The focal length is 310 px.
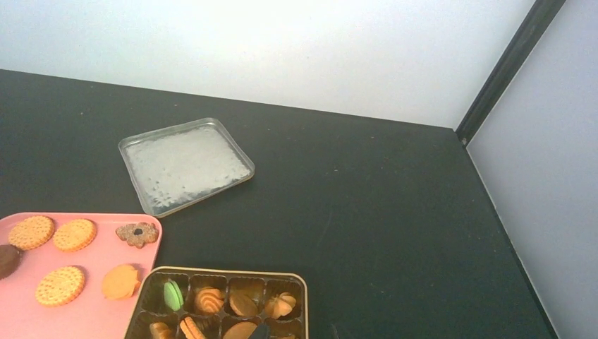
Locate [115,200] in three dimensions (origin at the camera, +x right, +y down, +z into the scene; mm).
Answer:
(-273, 45, 460)

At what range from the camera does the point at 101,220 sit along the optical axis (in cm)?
42.7

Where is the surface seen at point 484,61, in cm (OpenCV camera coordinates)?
(37.6, -21.7, 60.1)

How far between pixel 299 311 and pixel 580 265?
0.396m

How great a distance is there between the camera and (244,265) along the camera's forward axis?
16.08 inches

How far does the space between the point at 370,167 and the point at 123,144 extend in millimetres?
445

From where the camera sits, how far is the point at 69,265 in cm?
38.0

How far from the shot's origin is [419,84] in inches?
25.34

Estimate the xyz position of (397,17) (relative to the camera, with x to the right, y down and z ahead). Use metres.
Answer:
(0.186, -0.279, 0.553)

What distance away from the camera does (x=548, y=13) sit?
1.681 feet

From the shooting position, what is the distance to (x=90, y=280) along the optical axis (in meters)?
0.370

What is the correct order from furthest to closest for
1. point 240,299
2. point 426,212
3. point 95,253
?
point 426,212, point 95,253, point 240,299

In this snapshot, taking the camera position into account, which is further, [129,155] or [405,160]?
[405,160]

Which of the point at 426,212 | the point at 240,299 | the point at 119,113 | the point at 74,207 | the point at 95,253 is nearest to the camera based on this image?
the point at 240,299

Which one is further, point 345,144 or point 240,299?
point 345,144

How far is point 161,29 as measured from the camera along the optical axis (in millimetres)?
597

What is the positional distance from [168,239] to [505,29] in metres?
0.680

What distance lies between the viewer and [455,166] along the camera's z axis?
602 millimetres

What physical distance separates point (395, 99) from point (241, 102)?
13.47 inches

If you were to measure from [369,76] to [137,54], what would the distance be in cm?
48.8

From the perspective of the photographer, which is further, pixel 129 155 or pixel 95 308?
pixel 129 155

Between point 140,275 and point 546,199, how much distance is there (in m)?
0.610

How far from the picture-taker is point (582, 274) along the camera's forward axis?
1.346ft
